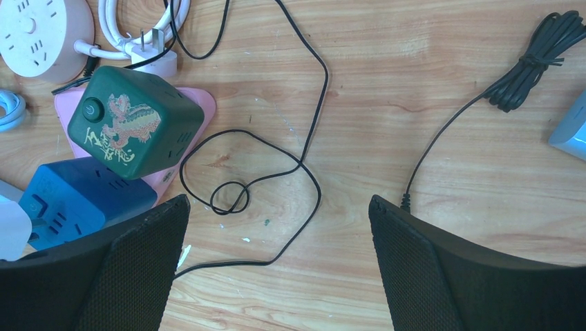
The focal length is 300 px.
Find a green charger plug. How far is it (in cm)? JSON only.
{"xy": [137, 121], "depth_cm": 17.9}
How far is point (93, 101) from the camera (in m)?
0.18
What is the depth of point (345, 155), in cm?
22.8
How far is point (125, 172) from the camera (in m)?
0.19
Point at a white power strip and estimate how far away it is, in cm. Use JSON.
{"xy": [45, 24], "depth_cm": 28.4}
